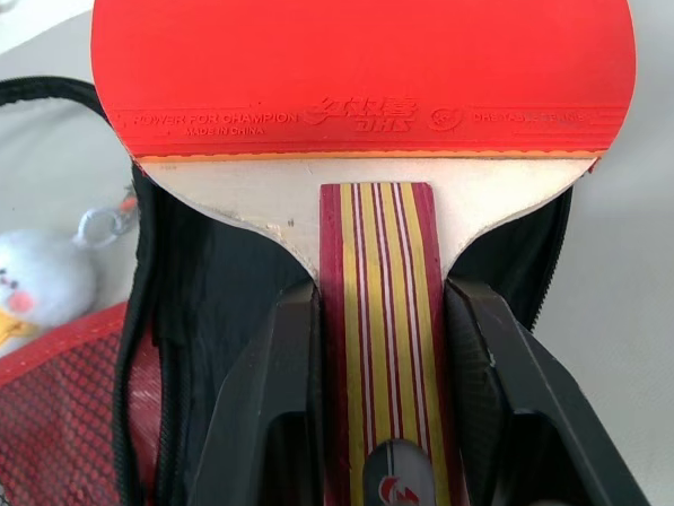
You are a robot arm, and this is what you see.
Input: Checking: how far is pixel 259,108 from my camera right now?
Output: 106 mm from the camera.
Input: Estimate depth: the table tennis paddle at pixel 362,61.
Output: It's 108 mm away.
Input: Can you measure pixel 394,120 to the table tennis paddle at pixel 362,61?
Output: Around 17 mm.
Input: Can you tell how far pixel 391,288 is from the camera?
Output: That's 85 mm.
